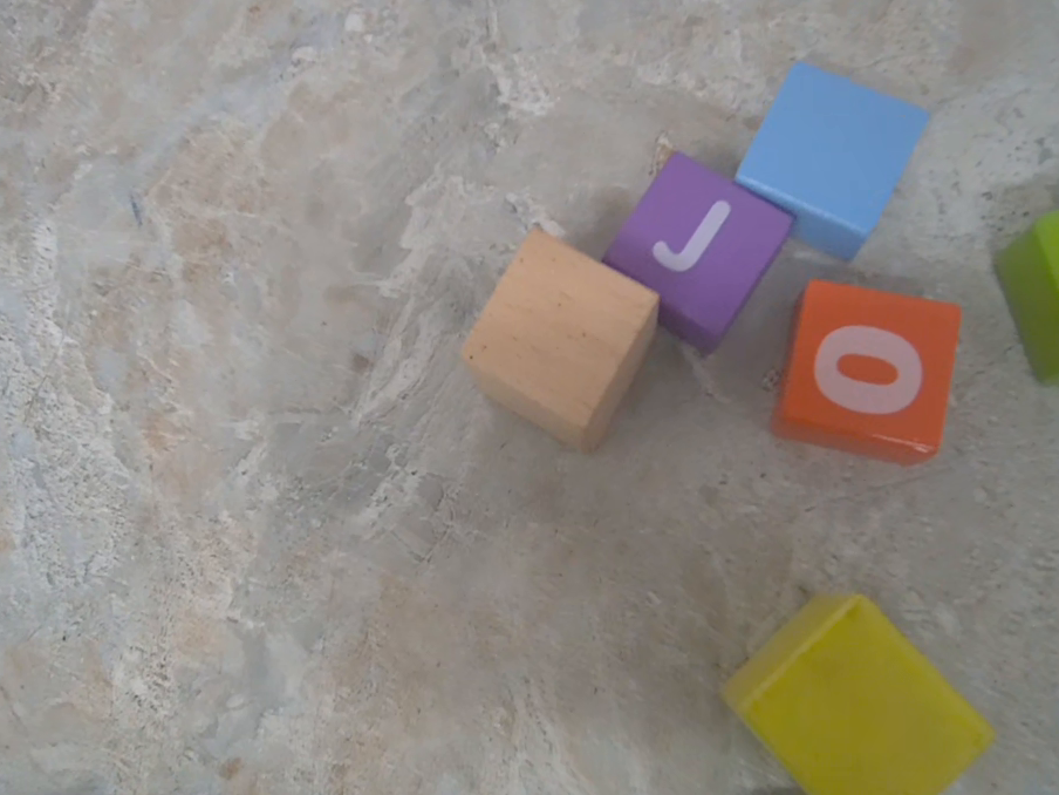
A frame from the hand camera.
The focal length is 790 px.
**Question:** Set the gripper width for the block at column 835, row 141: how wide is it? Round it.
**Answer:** Close to 0.03 metres.

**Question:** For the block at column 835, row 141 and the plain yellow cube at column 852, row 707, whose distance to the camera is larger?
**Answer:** The block is deeper.

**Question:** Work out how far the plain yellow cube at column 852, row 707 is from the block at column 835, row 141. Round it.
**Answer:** approx 0.11 metres

